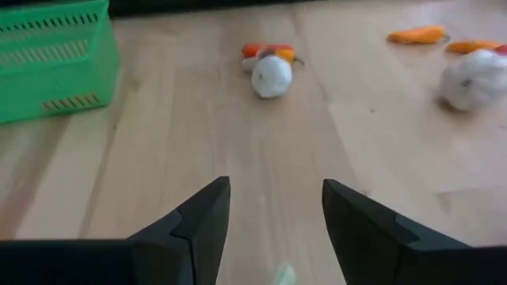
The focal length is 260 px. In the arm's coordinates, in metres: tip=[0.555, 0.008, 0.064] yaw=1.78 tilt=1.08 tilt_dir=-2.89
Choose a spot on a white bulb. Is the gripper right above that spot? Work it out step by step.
White bulb: pixel (272, 74)
Going straight down, the gripper lands at: (282, 242)
Offset right in the image ≈ 0.000 m
Offset up in the image ≈ 0.131 m
Image right, in the arm's axes = (cos(yaw), sin(yaw)) = (cos(1.78), sin(1.78)) = (-0.208, 0.978)
Image up, in the arm's axes = (-sin(yaw), cos(yaw)) = (-0.978, -0.208)
Move = offset right × image right + offset up × image up = 0.000 × (-0.208, 0.978) + 0.131 × (-0.978, -0.208) = (-0.128, -0.027) m
Target = tip + move = (0.555, 0.008) + (-0.128, -0.027) = (0.427, -0.019) m
Distance to move = √((-0.128)² + (-0.027)²) = 0.131 m
Lined up (within 0.02 m)? 0.131 ≥ 0.02, so no
